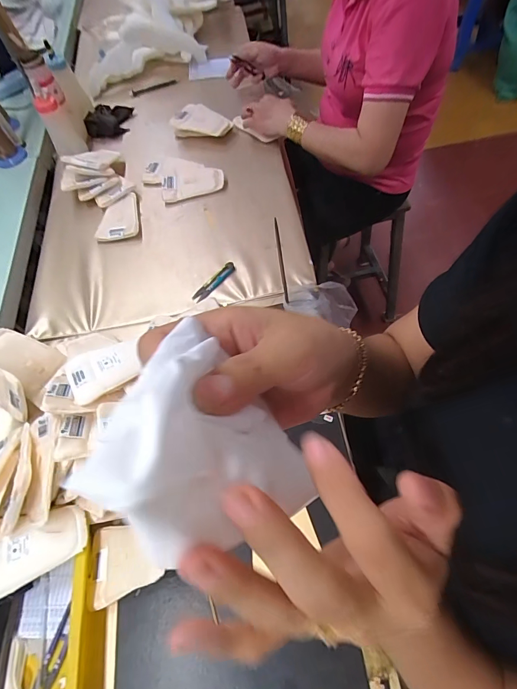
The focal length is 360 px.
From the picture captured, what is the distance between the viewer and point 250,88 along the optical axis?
3.241ft

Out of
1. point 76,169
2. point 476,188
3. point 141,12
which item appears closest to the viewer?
point 76,169

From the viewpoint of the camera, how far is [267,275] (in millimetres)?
658

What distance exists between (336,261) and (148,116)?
890 millimetres

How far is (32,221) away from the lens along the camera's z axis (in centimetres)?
92.5

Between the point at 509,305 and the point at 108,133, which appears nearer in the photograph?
the point at 509,305

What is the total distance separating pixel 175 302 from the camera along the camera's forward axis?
0.656m

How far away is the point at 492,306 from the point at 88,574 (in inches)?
20.34

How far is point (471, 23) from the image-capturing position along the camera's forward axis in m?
2.056

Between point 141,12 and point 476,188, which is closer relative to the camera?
point 141,12

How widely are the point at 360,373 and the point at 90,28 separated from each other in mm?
1498

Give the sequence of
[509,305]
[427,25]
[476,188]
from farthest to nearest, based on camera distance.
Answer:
[476,188], [427,25], [509,305]

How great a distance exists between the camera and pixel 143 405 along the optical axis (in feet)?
0.353

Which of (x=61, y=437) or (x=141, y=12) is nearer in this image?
(x=61, y=437)

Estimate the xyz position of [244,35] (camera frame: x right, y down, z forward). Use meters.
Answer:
(-0.042, -1.127, 1.440)

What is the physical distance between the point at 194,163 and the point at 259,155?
143mm

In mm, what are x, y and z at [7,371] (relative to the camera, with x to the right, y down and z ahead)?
(-365, 43, 554)

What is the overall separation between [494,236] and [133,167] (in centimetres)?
86.7

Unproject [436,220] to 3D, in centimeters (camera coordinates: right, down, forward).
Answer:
(86.1, -58.8, 173.0)

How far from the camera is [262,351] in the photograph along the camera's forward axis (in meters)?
0.164

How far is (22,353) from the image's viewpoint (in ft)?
1.879

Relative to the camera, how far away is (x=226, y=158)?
82.9 centimetres

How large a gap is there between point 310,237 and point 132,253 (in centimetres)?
44.6
